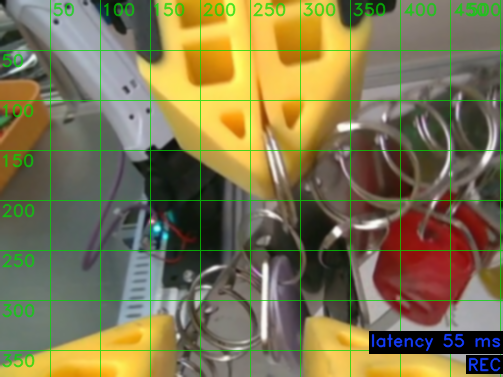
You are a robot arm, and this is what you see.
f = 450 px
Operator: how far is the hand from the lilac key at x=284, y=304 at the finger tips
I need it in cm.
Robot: 1.5 centimeters
